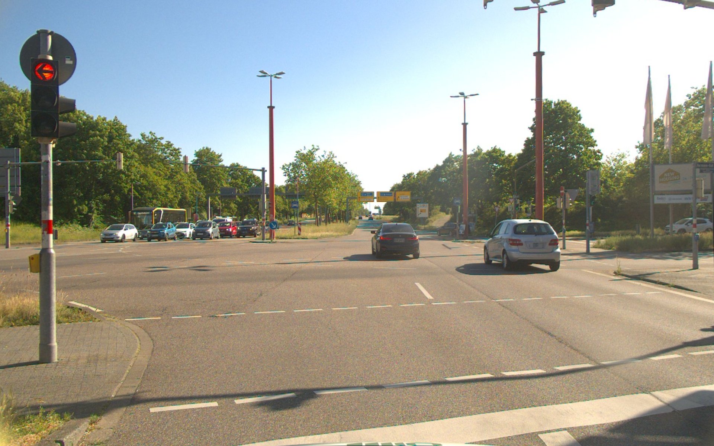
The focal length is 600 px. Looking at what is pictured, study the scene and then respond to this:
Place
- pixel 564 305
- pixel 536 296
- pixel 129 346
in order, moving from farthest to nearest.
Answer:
pixel 536 296 → pixel 564 305 → pixel 129 346

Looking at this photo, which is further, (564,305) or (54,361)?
(564,305)

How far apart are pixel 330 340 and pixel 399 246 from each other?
53.2 ft

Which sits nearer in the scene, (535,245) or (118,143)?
(535,245)

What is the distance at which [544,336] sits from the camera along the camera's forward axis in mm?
8352

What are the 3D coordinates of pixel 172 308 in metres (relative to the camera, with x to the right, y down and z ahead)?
(-3.48, 1.55, 10.98)

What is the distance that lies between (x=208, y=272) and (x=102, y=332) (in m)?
9.46

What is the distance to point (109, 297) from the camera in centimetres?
1221

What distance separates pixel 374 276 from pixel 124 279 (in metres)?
6.71

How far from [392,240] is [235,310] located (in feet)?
45.9

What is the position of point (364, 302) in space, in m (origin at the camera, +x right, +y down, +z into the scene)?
(0.04, 1.54, 11.73)

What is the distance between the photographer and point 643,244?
3172cm

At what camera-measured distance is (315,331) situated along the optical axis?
8.69 meters

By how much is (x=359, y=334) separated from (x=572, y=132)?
61.6m

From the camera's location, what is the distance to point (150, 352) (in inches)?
287

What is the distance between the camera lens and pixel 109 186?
78.0 meters

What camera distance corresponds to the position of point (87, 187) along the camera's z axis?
6431cm

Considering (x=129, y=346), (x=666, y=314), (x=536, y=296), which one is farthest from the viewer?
(x=536, y=296)

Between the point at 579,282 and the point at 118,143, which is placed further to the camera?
the point at 118,143

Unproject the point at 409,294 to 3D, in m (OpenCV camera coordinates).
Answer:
(1.00, 1.54, 12.96)

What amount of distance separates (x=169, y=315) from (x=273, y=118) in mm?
39179

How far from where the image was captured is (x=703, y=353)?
7203 millimetres

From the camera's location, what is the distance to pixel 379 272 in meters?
18.0
